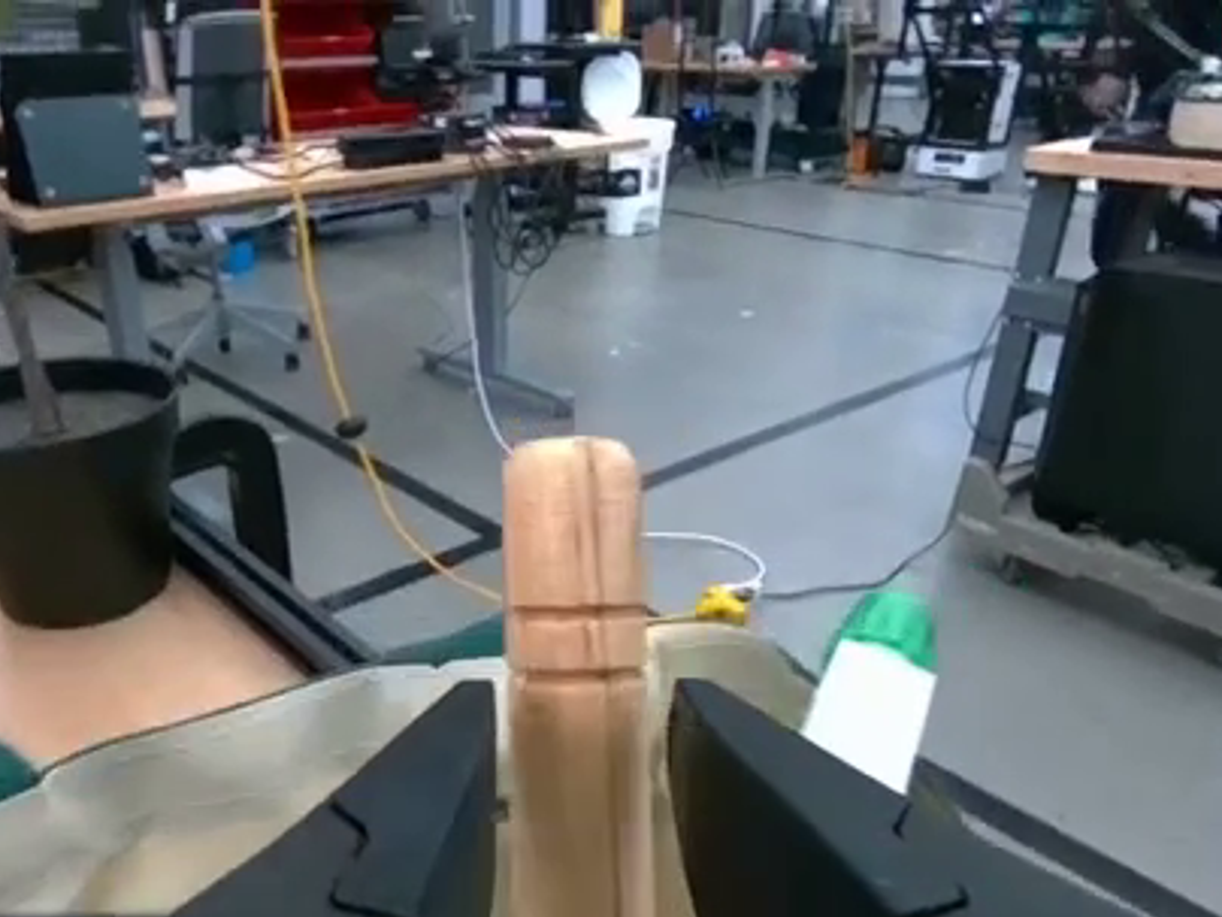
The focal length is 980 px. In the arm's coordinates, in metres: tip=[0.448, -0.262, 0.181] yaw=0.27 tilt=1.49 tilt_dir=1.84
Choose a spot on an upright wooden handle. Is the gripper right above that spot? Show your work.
Upright wooden handle: pixel (570, 727)
Where the gripper would land: (576, 714)
Gap right in the image ≈ -0.001 m
Gap up in the image ≈ -0.002 m
Image right, in the arm's axes = (cos(yaw), sin(yaw)) = (cos(0.27), sin(0.27)) = (0.964, 0.267)
Image up, in the arm's axes = (-sin(yaw), cos(yaw)) = (-0.267, 0.964)
Move = gap right × image right + gap up × image up = -0.001 × (0.964, 0.267) + (-0.002) × (-0.267, 0.964) = (0.000, -0.002) m
Goal = tip + move = (0.448, -0.262) + (0.000, -0.002) = (0.448, -0.264) m
Distance to move = √(0.000² + (-0.002)²) = 0.002 m
Lined up (within 0.02 m)? 0.002 < 0.02, so yes
